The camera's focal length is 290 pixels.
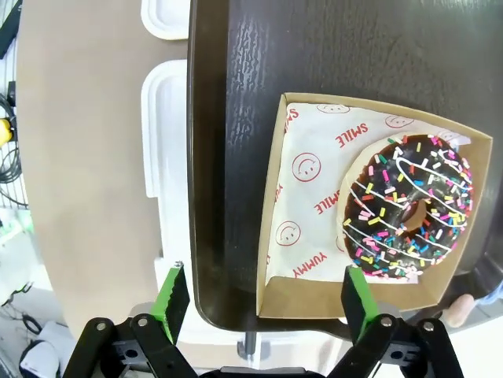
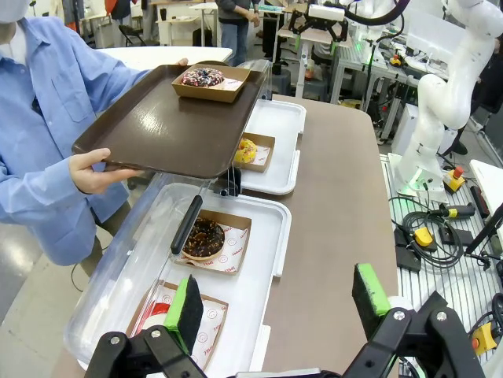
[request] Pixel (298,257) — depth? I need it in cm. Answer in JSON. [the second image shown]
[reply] {"value_cm": 59.8}
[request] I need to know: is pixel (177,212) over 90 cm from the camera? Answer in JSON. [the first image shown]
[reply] {"value": false}
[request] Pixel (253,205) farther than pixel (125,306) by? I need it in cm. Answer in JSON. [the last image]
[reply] {"value_cm": 23.7}
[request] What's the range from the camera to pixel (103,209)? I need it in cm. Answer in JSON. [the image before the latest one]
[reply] {"value_cm": 40.3}
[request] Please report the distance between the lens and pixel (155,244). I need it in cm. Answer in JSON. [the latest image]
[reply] {"value_cm": 55.7}
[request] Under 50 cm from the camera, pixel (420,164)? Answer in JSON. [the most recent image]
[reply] {"value": false}
